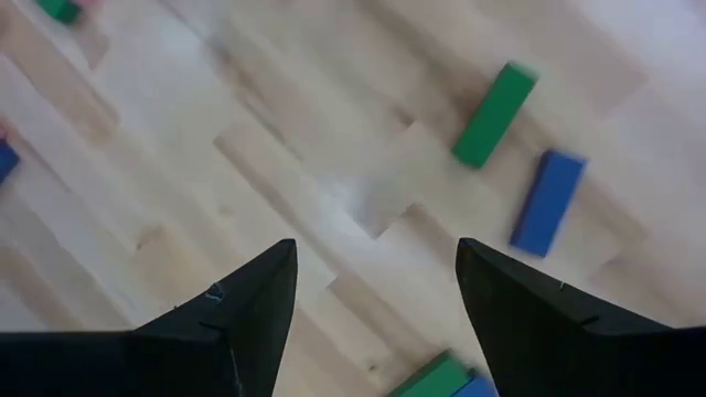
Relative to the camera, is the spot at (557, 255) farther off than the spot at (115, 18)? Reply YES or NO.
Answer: NO
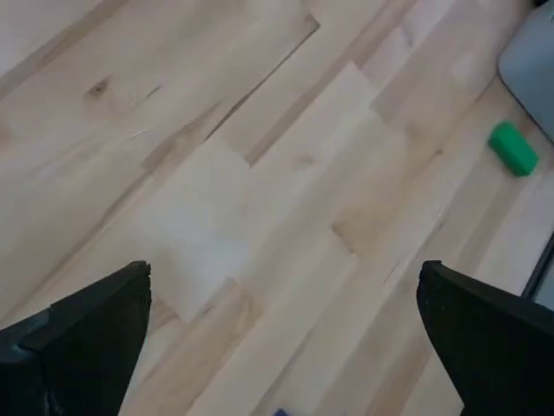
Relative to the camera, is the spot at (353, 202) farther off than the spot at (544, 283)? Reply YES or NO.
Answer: NO
